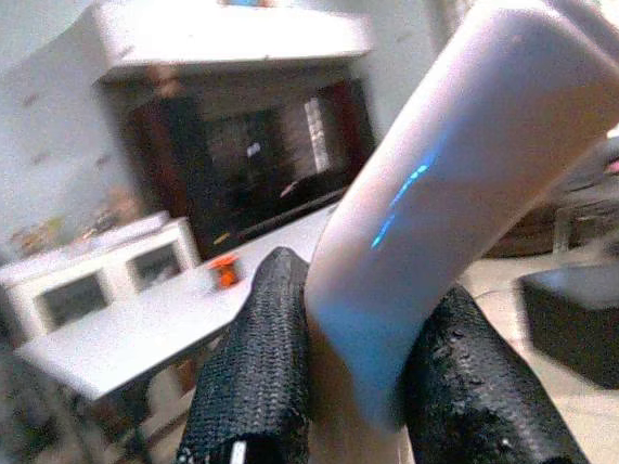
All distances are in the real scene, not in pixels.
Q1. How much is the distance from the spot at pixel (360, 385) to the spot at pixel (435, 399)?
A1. About 1.4 centimeters.

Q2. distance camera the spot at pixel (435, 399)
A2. About 6.0 centimeters.

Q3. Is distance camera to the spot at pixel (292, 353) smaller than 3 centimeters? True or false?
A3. False.

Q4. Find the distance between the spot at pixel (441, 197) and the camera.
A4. About 6.0 centimeters.

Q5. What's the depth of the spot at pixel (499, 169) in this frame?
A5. About 5.9 centimeters.

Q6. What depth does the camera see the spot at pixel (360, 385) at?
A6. About 7.0 centimeters.

